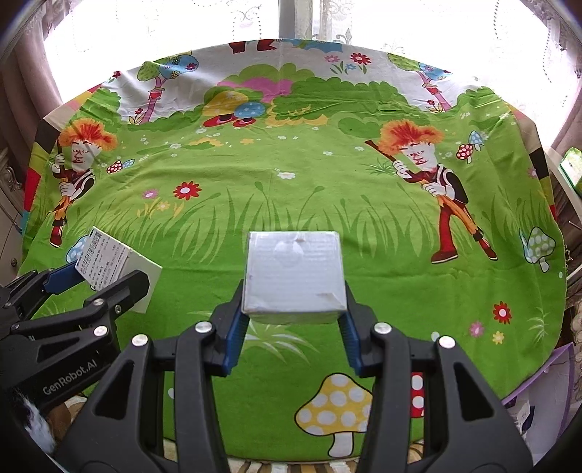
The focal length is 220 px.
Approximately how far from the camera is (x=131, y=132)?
0.325 meters

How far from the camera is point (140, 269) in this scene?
123mm

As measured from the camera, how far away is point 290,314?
8.8cm

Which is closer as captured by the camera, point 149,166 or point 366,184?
point 366,184

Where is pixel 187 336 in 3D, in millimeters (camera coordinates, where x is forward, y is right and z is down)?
(67, -38, 40)

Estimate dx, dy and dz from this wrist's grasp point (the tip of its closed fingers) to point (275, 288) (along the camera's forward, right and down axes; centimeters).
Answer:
(-3.7, -0.9, -1.0)

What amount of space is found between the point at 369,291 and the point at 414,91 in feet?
1.352

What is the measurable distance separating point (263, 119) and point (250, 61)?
16.1cm

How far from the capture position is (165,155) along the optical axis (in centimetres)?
30.4

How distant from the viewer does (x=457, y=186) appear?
264 millimetres

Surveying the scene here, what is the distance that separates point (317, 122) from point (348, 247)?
236mm

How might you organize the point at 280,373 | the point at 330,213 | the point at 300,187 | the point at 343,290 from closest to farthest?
the point at 343,290
the point at 280,373
the point at 330,213
the point at 300,187

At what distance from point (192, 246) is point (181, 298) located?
55 mm

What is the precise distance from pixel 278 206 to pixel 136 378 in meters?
0.209

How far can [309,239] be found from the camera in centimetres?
10.4

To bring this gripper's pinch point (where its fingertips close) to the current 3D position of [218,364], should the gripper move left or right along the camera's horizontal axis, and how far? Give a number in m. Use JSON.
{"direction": "left", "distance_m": 0.026}

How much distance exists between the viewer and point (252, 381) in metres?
0.137

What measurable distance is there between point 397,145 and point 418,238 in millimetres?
173

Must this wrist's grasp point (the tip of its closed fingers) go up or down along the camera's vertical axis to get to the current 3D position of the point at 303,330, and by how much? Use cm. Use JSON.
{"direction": "down", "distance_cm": 4.5}

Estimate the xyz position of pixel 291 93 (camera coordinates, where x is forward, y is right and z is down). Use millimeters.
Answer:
(365, -6, -248)

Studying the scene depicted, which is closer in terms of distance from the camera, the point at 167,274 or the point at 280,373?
the point at 280,373

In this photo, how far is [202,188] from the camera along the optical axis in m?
0.257

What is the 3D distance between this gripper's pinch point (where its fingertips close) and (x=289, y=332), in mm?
57

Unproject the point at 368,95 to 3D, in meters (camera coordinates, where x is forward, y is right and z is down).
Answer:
(0.352, 0.139, -0.246)

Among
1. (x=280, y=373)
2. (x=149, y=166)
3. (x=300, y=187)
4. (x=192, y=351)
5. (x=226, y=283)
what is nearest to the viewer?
(x=192, y=351)

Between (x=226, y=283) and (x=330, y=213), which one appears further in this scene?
(x=330, y=213)

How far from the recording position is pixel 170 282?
0.604 ft
